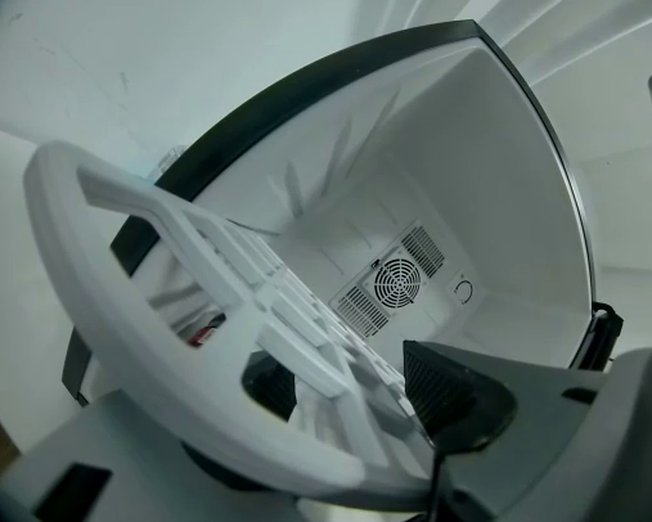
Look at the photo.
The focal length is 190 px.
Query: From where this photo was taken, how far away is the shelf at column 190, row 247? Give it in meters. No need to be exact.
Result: 0.05
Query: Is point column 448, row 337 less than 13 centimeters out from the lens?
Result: No
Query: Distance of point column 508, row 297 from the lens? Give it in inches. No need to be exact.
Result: 10
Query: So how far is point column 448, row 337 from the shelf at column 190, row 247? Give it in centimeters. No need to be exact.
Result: 41
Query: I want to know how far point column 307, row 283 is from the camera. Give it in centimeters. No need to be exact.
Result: 29
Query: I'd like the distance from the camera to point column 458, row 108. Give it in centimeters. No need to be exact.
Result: 13
